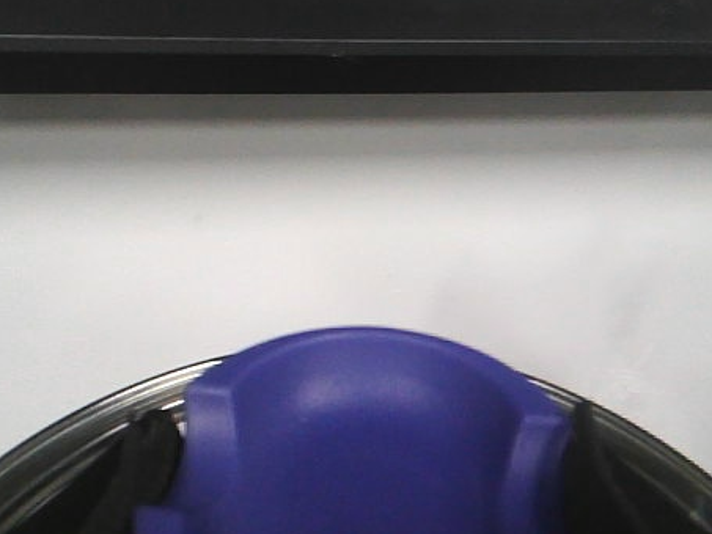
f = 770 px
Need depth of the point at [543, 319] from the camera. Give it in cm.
Looks like 45.7 cm.
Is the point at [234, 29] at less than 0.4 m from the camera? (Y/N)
Y
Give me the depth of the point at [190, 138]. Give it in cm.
Estimated at 38.0 cm.
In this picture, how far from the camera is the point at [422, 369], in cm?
Estimated at 13.2 cm.
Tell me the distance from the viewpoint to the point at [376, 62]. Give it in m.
It's 0.315 m away.
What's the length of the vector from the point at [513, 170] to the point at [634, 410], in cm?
roughly 18.4 cm
